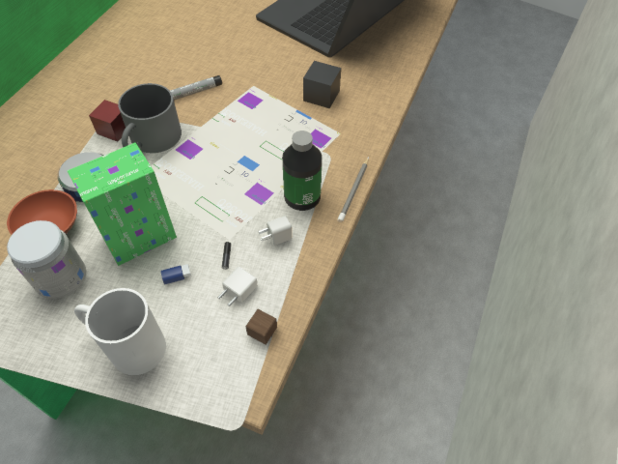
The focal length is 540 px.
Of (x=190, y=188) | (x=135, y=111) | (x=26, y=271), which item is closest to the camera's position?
(x=26, y=271)

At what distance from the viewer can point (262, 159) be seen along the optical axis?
93.6 cm

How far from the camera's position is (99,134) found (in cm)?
96.5

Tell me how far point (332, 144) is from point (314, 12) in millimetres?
387

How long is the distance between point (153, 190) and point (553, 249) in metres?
0.770

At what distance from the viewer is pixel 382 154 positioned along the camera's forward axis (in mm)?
947

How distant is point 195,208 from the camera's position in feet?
2.868

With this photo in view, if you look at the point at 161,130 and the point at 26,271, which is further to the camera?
the point at 161,130

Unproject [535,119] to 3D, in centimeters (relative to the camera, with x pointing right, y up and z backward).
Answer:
(89.9, 44.7, -210.9)

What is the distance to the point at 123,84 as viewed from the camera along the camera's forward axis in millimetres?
1047

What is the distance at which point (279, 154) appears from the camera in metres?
0.944

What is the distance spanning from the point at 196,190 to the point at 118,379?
1.071ft

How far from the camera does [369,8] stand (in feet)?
3.481

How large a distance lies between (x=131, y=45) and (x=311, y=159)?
56.4cm

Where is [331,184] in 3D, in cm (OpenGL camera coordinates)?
(3.9, 8.1, -90.7)

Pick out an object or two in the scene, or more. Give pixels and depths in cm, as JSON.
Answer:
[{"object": "plug", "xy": [175, 274], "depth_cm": 78.4}, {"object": "pencil", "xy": [352, 191], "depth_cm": 88.6}, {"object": "bowl", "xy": [43, 209], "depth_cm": 86.1}]

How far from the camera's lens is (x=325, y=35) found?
3.684 feet

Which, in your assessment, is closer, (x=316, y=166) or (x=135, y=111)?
(x=316, y=166)
